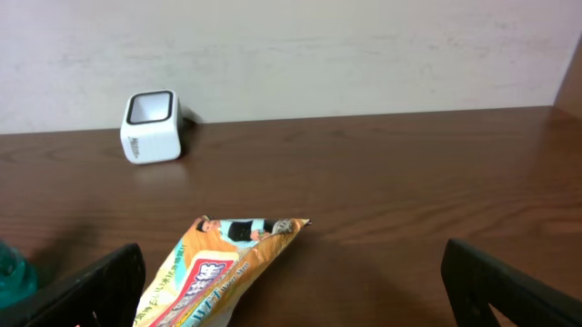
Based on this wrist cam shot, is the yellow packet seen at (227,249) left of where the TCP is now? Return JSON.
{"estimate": true}
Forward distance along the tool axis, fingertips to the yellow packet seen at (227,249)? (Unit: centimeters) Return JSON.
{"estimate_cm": 12.6}
